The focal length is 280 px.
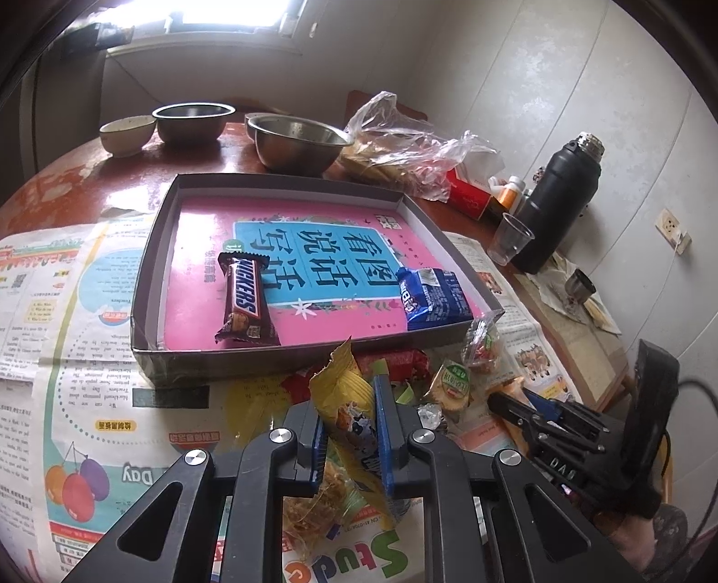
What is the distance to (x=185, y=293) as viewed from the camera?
0.18 metres

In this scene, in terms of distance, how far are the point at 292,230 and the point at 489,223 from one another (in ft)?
1.60

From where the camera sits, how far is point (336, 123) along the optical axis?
1.28 metres

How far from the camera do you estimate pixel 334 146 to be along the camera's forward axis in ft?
1.19

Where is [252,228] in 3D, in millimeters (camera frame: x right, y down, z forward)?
(-105, -64, 261)

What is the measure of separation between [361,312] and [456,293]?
3.74 inches

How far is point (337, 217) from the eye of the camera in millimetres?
330

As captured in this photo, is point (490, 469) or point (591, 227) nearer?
point (490, 469)

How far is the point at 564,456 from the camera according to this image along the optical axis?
0.12 metres

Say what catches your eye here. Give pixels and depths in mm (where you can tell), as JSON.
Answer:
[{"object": "blue packet", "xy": [434, 296], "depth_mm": 240}, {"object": "newspaper", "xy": [65, 316]}, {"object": "black flask", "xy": [562, 198], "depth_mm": 369}, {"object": "yellow snack packet", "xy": [345, 398], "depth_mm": 97}, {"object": "crumpled plastic bag", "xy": [398, 148], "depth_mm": 419}, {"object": "small ceramic bowl", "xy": [126, 134]}]

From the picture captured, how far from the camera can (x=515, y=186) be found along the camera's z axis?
22.56 inches

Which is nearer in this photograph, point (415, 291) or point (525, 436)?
point (525, 436)

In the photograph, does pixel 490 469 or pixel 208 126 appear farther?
pixel 208 126

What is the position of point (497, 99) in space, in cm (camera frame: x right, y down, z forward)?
(55.3, -78.0, 83.6)

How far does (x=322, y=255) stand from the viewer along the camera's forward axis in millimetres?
265

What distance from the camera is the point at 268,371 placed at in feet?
0.53

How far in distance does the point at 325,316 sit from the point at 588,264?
867 mm

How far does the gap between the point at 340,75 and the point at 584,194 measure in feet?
4.10
